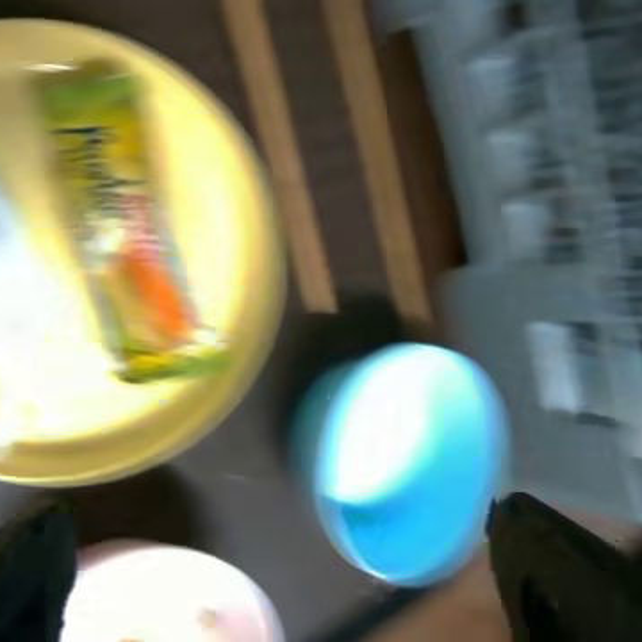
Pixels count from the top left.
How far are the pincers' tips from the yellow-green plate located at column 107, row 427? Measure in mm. That's about 181 millimeters.
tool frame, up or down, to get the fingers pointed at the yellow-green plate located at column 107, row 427 Move down.
